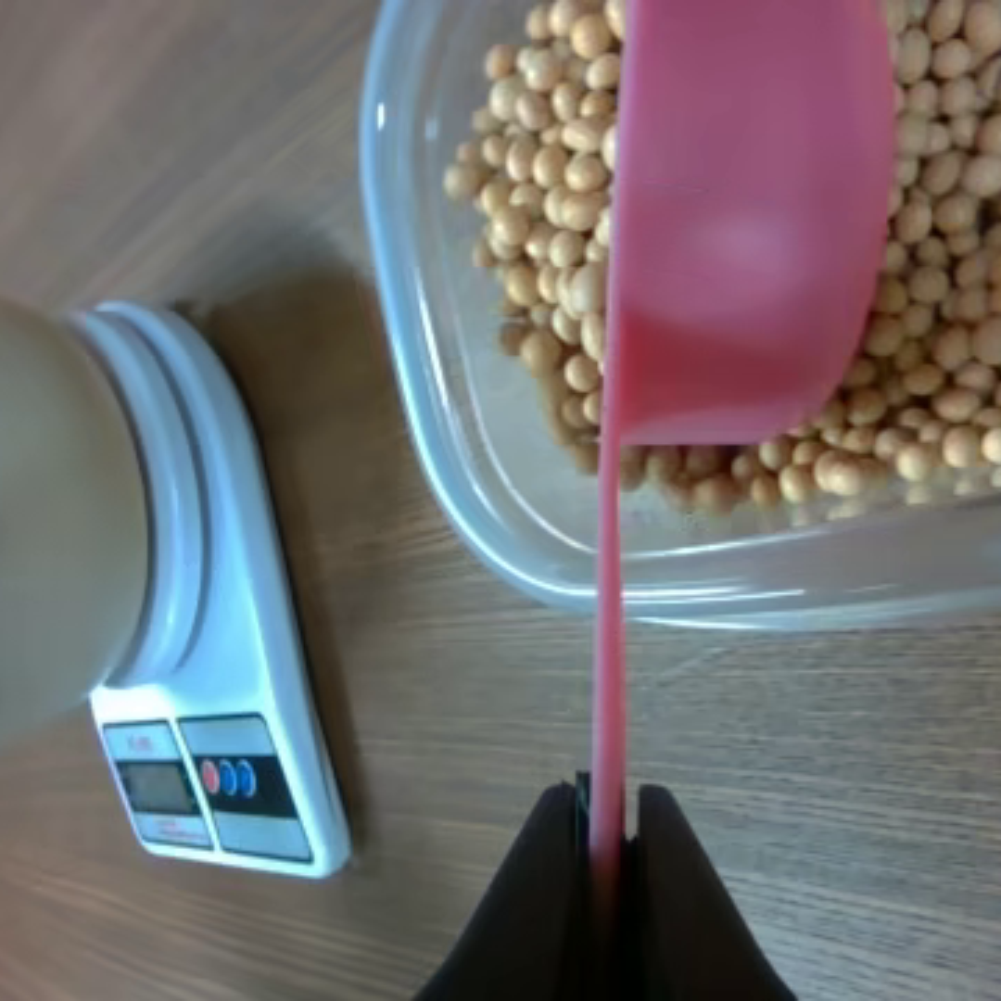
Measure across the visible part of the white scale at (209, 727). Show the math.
Actual size ≈ 21.3 cm
Edge pixels: (109, 303), (242, 866)
Size in pixels = √((242 - 109)² + (866 - 303)²) = 578 px
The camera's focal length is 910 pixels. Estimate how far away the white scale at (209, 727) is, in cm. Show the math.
Distance from the camera = focal length · actual size / size in pixels = 910 · 21.3 / 578 = 33.5 cm
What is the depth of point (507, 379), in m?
0.16
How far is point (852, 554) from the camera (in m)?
0.12
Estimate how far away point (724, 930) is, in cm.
6.4
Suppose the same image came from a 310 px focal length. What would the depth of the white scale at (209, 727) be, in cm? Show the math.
Distance from the camera = focal length · actual size / size in pixels = 310 · 21.3 / 578 = 11.4 cm
